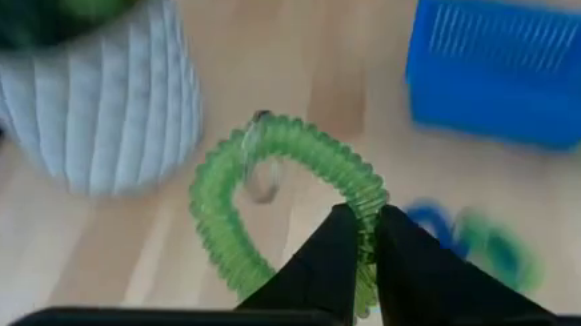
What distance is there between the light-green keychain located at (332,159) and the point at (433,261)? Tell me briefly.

That's roughly 4.4 centimeters.

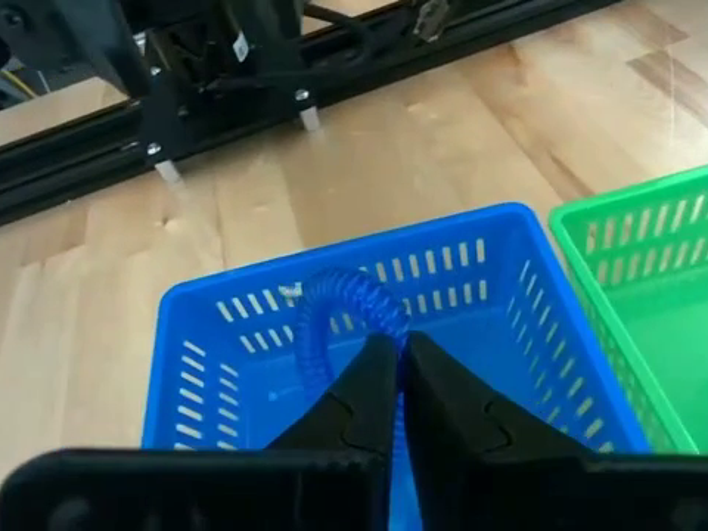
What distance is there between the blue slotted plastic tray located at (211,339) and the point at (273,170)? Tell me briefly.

That's roughly 14.6 centimeters.

